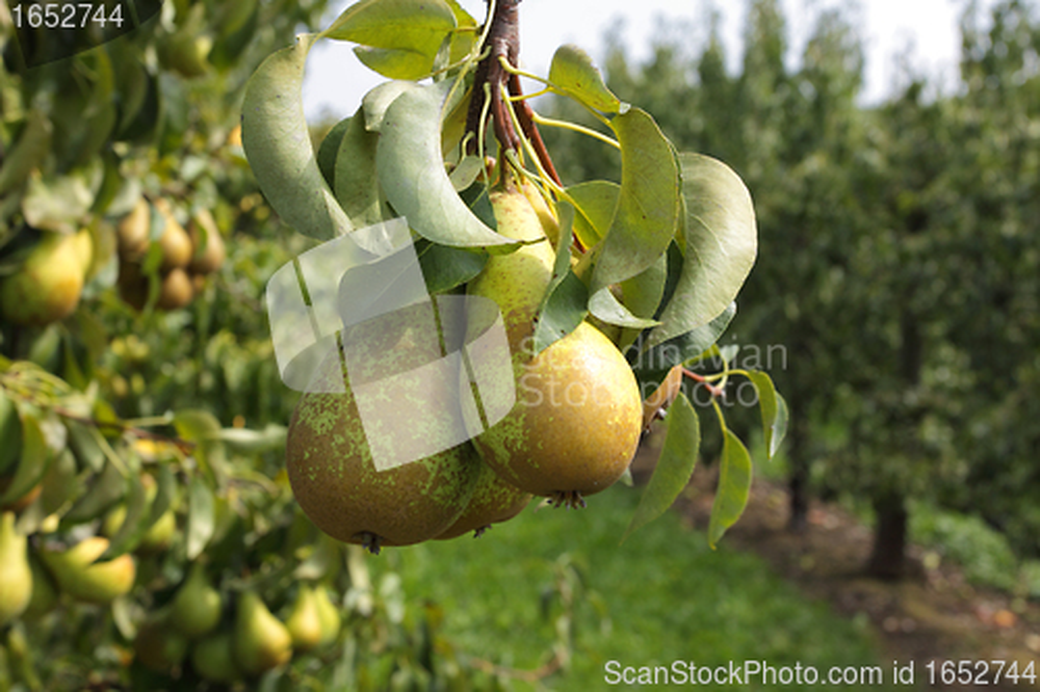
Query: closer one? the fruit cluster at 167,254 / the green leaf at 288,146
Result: The green leaf
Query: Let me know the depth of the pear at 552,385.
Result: 46 centimetres
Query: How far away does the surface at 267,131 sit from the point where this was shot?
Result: 45 centimetres
